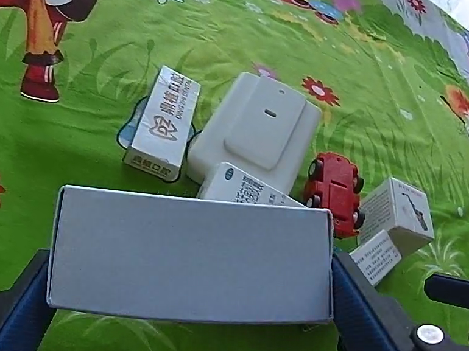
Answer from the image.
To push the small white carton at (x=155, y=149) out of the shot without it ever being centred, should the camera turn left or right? right
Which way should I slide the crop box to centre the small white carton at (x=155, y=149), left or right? left
